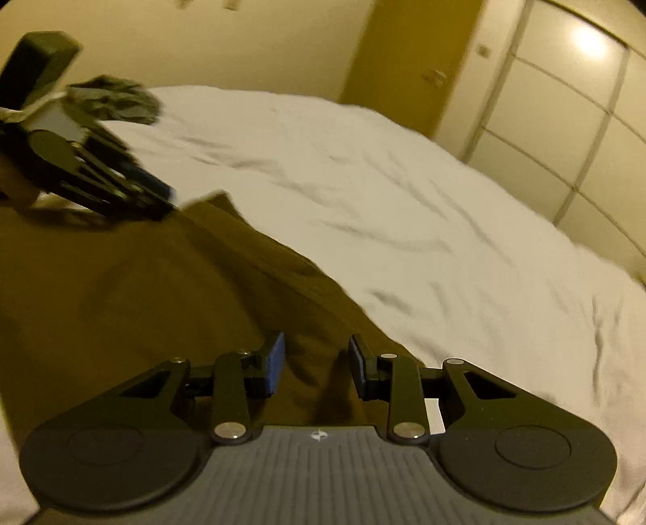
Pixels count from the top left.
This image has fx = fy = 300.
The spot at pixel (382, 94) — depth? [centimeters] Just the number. 195.8
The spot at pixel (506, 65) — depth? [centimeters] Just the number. 134.5
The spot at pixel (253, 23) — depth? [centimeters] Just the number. 121.8
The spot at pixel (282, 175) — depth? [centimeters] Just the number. 45.4
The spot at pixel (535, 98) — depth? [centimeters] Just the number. 132.1
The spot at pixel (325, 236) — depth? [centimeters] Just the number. 35.3
